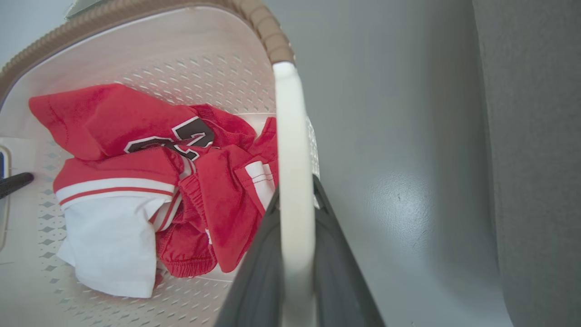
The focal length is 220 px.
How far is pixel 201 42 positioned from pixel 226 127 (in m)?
0.085

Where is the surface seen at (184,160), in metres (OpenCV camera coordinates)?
(-0.096, -0.002, 0.199)

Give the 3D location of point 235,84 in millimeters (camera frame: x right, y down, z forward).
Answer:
(-46, -65, 184)

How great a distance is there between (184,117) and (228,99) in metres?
0.043

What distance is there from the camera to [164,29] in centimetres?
13.1

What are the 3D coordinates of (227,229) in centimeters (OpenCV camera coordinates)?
(-5.3, 5.6, 18.4)

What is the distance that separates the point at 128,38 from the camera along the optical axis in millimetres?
138

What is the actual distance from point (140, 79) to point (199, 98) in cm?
4.8

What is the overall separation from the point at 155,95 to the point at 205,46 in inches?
3.38

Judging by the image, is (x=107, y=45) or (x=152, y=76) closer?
(x=107, y=45)

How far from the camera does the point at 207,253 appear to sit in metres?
0.202

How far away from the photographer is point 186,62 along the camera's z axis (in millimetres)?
164

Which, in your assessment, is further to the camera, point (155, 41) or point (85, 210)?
point (85, 210)

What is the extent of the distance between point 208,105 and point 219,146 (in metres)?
0.041

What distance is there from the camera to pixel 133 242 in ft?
0.599

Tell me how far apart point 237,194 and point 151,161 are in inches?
3.06

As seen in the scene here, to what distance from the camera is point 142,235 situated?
0.183 metres

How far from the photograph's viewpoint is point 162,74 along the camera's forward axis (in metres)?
0.176

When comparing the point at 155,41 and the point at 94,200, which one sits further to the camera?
the point at 94,200

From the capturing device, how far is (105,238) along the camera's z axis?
7.05 inches

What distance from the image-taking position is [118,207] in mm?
177
